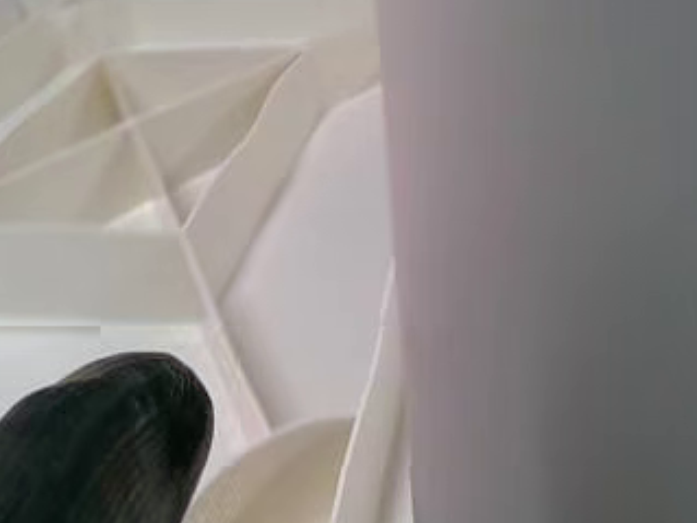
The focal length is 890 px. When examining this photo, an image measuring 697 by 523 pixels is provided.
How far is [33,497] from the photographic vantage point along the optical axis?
0.219ft

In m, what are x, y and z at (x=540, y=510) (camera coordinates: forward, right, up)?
(0.059, 0.013, -0.017)

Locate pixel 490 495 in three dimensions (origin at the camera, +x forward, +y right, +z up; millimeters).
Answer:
(61, 10, -16)

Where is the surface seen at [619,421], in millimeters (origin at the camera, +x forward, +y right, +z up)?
(54, 17, -10)

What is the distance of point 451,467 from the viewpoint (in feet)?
0.21

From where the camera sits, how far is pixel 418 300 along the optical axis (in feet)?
0.20

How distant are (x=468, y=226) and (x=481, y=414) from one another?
0.01 m

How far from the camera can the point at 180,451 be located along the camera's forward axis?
0.09m

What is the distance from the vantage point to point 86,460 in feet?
0.24

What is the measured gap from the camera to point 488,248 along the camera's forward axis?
0.06 metres

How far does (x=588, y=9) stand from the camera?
1.80 inches

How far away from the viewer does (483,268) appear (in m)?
0.06

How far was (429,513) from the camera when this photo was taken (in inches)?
2.74
